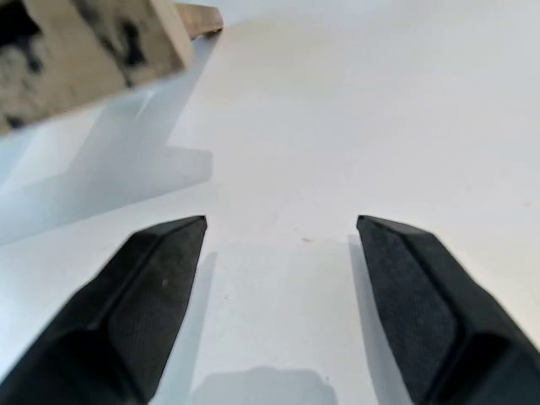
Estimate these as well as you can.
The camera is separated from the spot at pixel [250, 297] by 10 centimetres.
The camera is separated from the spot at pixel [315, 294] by 10 centimetres.
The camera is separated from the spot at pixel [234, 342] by 9 centimetres.
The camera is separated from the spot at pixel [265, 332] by 9 centimetres.
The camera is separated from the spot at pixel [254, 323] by 10 centimetres.
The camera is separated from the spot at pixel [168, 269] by 7 centimetres.
